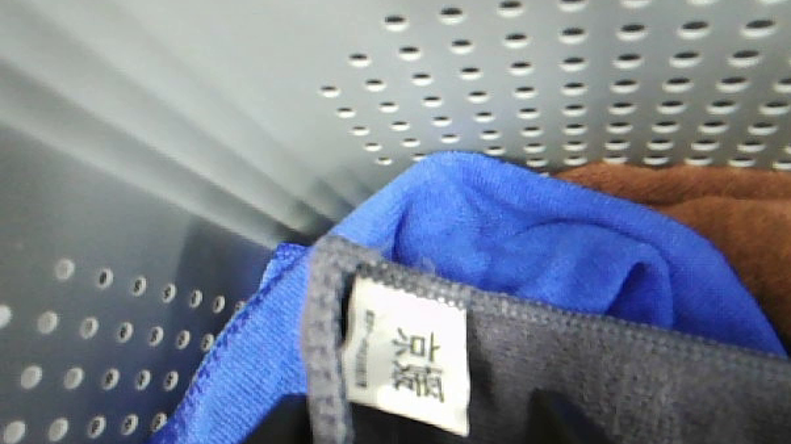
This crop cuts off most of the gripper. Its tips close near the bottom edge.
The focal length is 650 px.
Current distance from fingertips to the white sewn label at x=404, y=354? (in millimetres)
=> My estimate: 16 millimetres.
